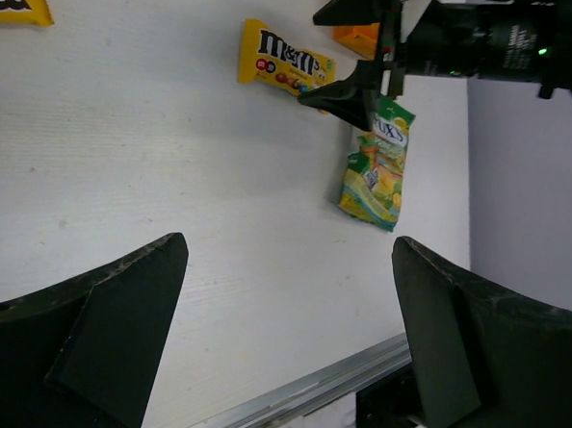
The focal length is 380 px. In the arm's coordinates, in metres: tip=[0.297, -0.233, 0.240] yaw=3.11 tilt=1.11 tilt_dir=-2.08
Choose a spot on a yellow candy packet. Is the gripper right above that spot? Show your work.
Yellow candy packet: pixel (268, 60)
Spot straight below the gripper: (117, 228)
Gap right in the picture ≈ 0.128 m
Gap up in the picture ≈ 0.166 m
Picture right, in the arm's axes = (cos(yaw), sin(yaw)) = (cos(3.11), sin(3.11)) = (-1.000, 0.032)
Picture up, in the arm's axes = (-sin(yaw), cos(yaw)) = (-0.032, -1.000)
Move = gap right × picture right + gap up × picture up = 0.128 × (-1.000, 0.032) + 0.166 × (-0.032, -1.000) = (-0.133, -0.162) m
Goal = tip + move = (0.297, -0.233) + (-0.133, -0.162) = (0.164, -0.395) m
Length of the move = √((-0.133)² + (-0.162)²) = 0.210 m
Lined up (within 0.02 m)? 0.210 ≥ 0.02, so no
